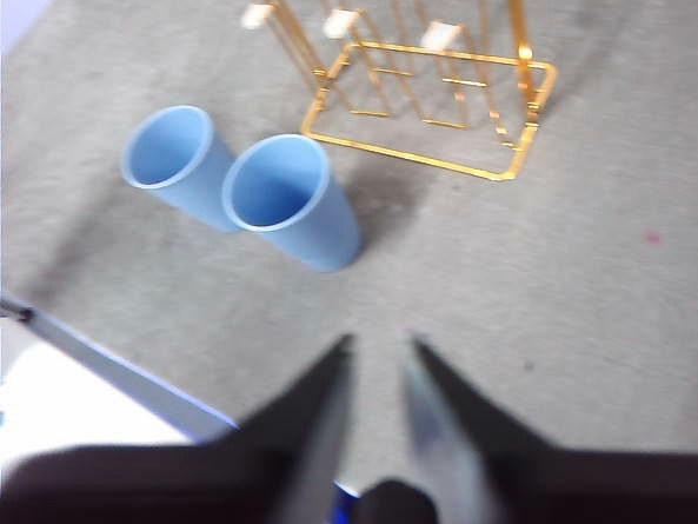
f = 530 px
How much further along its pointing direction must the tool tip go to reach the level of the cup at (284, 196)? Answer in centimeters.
32.4 cm.
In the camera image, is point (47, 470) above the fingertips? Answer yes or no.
No.
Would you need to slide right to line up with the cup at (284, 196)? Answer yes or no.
No.
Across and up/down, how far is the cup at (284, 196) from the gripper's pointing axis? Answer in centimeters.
8.6 cm to the left, then 5.3 cm down.
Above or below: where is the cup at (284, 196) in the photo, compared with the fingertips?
Above.
